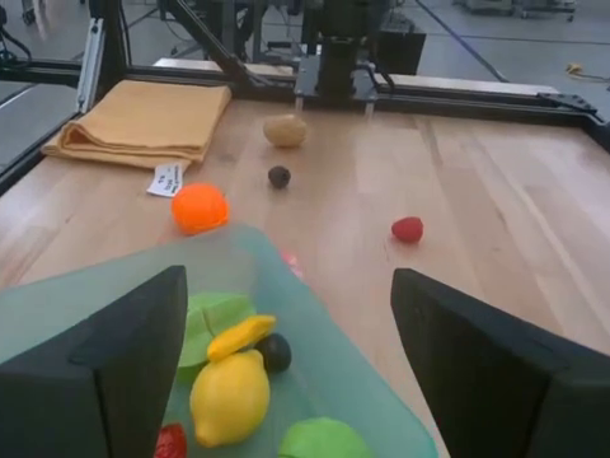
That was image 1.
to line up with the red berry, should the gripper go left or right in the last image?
left
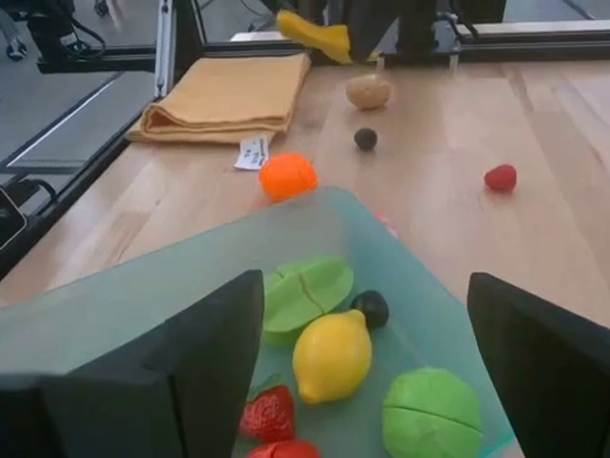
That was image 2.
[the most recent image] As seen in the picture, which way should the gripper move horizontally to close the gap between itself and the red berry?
right
